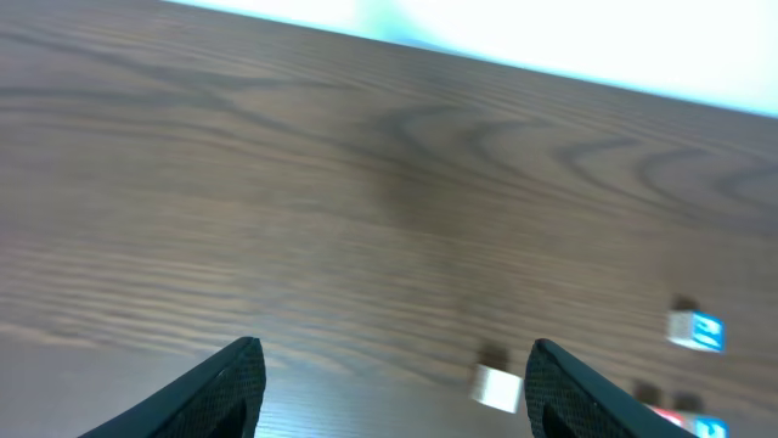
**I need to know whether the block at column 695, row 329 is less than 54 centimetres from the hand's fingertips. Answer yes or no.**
Yes

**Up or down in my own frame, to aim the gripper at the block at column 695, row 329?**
Down

